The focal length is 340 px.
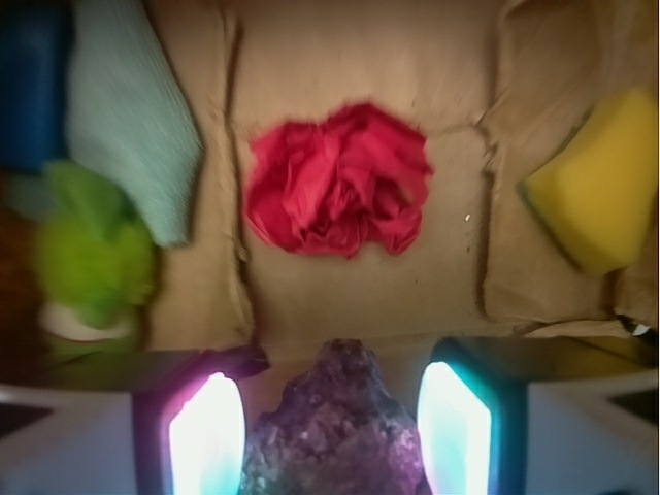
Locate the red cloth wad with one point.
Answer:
(337, 176)

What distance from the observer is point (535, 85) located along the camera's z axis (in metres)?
0.138

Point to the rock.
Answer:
[339,428]

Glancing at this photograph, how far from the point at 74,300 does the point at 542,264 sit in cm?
19.8

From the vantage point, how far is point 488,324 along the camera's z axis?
0.530ft

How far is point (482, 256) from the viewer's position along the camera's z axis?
6.13 inches

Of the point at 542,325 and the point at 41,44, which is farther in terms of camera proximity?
the point at 542,325

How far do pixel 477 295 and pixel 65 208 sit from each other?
0.178 meters

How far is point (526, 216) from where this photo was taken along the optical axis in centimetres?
14.9

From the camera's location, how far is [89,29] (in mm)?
117

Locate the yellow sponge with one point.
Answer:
(597, 195)

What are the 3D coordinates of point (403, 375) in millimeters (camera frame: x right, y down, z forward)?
(43, 60, 163)

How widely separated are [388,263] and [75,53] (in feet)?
0.505

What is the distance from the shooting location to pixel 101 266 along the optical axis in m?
0.124

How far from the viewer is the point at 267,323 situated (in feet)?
0.540

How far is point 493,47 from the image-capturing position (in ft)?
0.447

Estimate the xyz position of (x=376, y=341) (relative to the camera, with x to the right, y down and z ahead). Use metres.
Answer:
(0.030, 0.044, 0.165)

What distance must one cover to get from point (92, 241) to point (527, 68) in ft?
0.620
